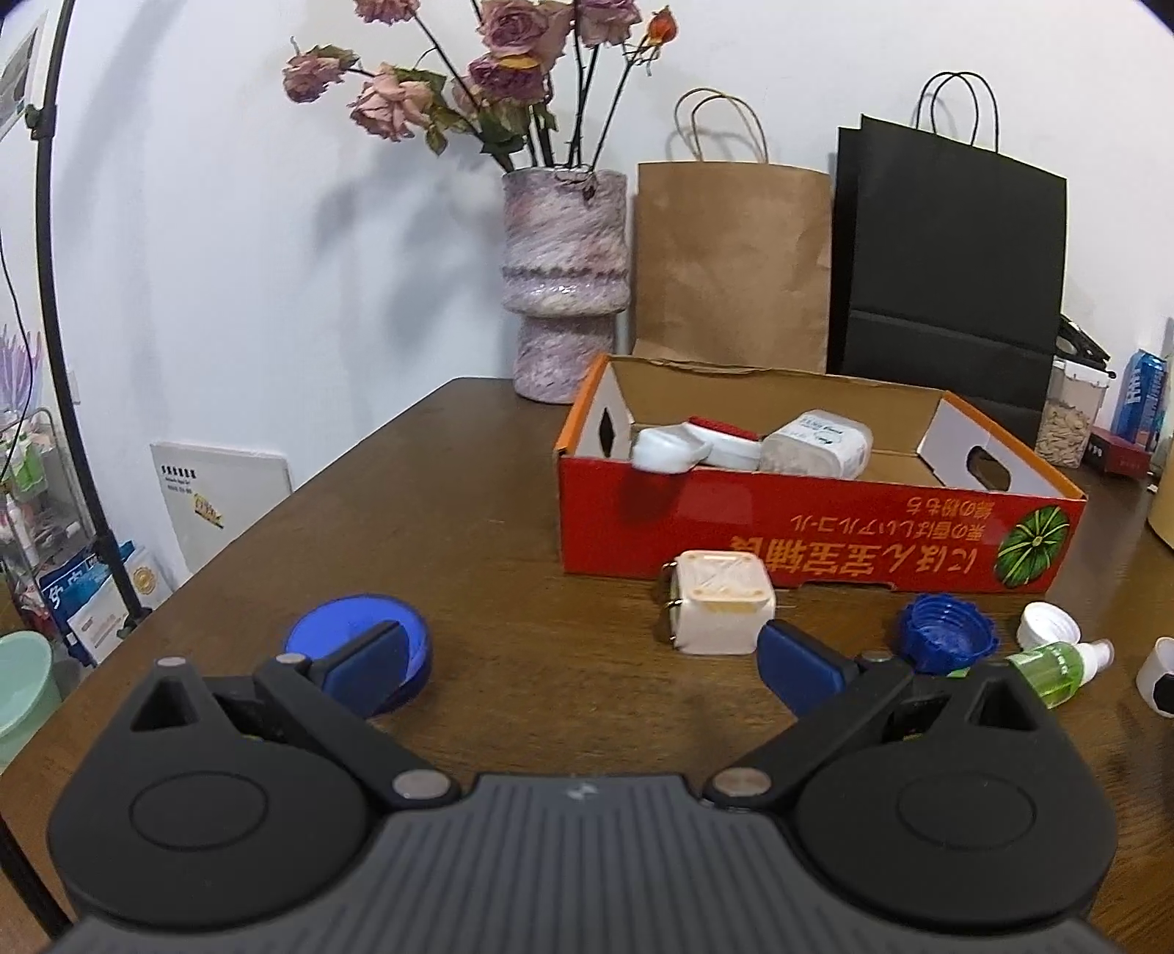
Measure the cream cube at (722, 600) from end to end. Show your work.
True span ≈ 4.8 cm
Edges: (721, 655), (723, 552)
Span in the image = √((723 − 721)² + (655 − 552)²) = 103 px
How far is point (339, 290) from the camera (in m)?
0.671
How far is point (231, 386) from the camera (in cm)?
77.9
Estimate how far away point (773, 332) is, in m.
0.509
